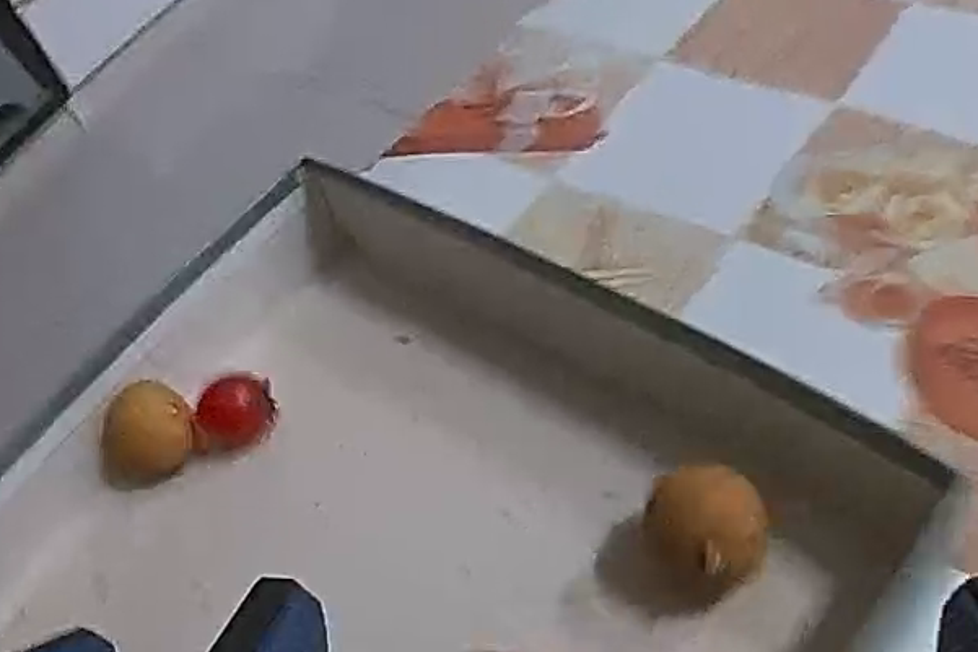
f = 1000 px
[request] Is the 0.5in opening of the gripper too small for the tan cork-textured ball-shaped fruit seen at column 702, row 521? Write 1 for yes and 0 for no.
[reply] 1
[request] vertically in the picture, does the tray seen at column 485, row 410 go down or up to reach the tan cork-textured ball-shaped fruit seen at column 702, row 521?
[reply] Down.
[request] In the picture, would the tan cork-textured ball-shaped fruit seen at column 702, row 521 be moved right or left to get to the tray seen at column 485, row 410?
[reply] Left.
